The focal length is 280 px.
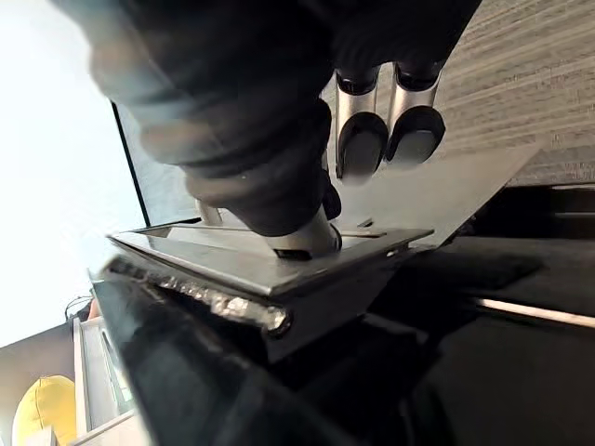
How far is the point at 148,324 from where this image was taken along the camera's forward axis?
0.384ft

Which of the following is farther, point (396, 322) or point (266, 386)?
point (396, 322)

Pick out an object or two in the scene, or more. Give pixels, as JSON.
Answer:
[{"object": "dishwasher door", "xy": [232, 264]}]

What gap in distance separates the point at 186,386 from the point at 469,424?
87 mm

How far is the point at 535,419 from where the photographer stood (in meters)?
0.078

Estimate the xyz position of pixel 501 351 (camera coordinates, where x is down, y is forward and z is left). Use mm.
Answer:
(43, 104, -79)

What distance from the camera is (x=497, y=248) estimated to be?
0.170m

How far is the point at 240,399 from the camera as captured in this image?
8.2cm

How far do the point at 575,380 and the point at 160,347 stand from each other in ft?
0.459

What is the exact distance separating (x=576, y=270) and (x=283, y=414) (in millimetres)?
159

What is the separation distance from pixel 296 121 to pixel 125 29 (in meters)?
0.040

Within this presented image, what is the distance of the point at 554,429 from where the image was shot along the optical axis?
0.074 metres

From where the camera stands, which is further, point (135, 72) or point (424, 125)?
point (424, 125)

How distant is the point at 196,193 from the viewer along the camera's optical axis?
0.087 metres

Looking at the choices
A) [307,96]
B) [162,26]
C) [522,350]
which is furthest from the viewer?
[522,350]

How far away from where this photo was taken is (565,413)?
0.077m

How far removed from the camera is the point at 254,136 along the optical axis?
72mm

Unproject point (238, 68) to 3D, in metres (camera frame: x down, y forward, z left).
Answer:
(-0.036, 0.061, 0.011)
